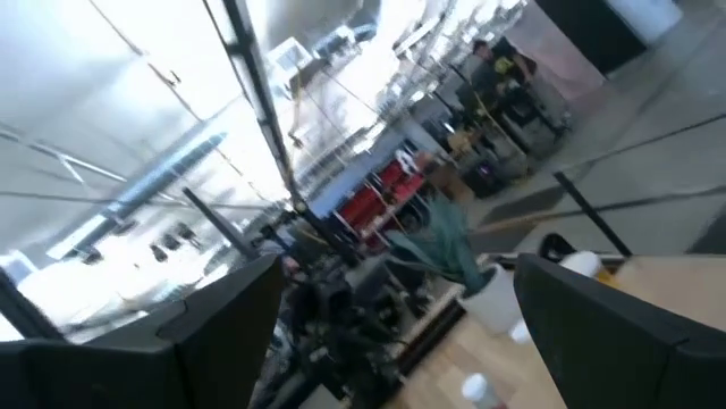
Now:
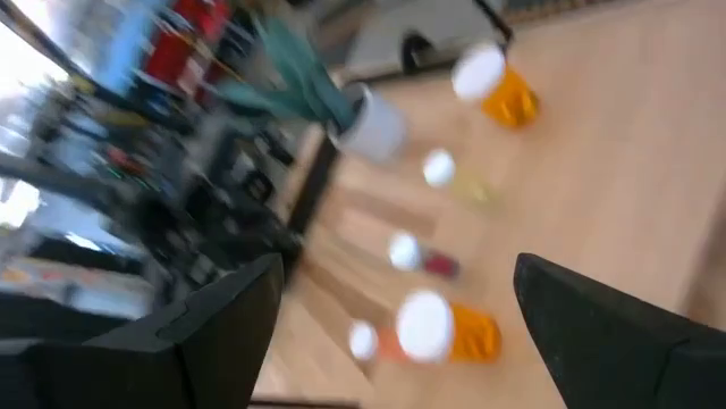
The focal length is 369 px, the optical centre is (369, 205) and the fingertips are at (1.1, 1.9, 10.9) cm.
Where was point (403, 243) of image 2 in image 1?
[475, 379]
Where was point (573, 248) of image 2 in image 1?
out of view
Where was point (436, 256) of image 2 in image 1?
[500, 403]
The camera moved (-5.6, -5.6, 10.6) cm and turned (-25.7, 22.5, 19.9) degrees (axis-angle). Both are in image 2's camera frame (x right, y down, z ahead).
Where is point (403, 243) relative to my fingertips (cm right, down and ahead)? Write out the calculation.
Same point in image 1: (475, 379)
Lens distortion: small
Corrected for the turn = (475, 379) rotated by (25.7, -22.5, -19.9) degrees = (344, 184)
Shift in x = 344 - 403 = -59 px
Pixels from centre = 344 - 369 = -25 px
Depth = (focal length * move right - pixels from centre * move ahead) / shift = (369 * (-5.6) - (-25) * 10.6) / (-59) = (-2066.4 - (-265)) / (-59) = -1801.4 / (-59) = 30.5 cm
Right of the camera = (x - centre x) * depth / focal length = (403 - 369) * 30.5 / 369 = 2.8 cm
Down from the camera = (y - centre y) * depth / focal length = (243 - 205) * 30.5 / 369 = 3.1 cm
From the fingertips = (right, down, depth) - fingertips = (2.8, 3.1, 30.5) - (1.1, 1.9, 10.9) = (1.7, 1.2, 19.6) cm
Between the fingers? no
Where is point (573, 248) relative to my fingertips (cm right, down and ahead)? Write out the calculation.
Same point in image 1: out of view, so can't triangulate
Estimated depth: about 26.2 cm
Right of the camera = (x - centre x) * depth / focal length = (573 - 369) * 26.2 / 369 = 14.5 cm
Down from the camera = (y - centre y) * depth / focal length = (248 - 205) * 26.2 / 369 = 3.1 cm
From the fingertips = (right, down, depth) - fingertips = (14.5, 3.1, 26.2) - (1.1, 1.9, 10.9) = (13.4, 1.2, 15.3) cm
Between the fingers? no
